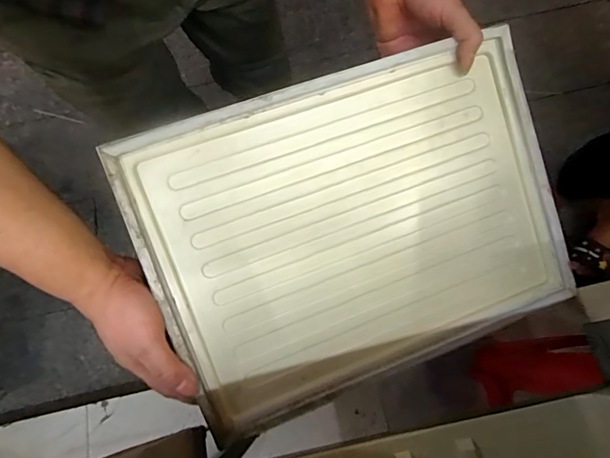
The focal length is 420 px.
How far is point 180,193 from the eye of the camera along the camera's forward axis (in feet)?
1.323

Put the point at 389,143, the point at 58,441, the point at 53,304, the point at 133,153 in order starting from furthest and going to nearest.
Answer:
the point at 53,304 → the point at 58,441 → the point at 389,143 → the point at 133,153

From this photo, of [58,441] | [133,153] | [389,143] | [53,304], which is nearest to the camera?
[133,153]

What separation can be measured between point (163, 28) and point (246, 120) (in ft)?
0.917

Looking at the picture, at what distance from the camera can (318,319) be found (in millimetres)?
449

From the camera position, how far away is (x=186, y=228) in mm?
411

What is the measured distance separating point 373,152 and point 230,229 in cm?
16.4

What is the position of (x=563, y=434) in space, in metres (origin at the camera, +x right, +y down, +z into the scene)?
(0.239, 0.190, 0.388)

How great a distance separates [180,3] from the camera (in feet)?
1.853

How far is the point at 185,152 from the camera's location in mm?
398

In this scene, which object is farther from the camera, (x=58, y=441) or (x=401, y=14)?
(x=58, y=441)

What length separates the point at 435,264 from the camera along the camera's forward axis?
1.517 ft

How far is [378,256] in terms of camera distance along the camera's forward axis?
454 mm

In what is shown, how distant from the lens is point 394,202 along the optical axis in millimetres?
450

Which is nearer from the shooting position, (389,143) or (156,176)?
(156,176)

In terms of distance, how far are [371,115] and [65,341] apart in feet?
3.496

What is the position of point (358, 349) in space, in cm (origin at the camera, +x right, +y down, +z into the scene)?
(5.7, 12.7, 45.1)

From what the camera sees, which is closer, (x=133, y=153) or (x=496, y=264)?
(x=133, y=153)

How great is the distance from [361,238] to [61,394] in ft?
3.273

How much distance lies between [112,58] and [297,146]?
12.99 inches

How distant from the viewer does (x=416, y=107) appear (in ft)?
1.436

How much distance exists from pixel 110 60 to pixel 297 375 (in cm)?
47.5

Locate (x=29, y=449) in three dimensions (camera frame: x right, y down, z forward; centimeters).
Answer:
(-53.9, 43.2, 87.3)
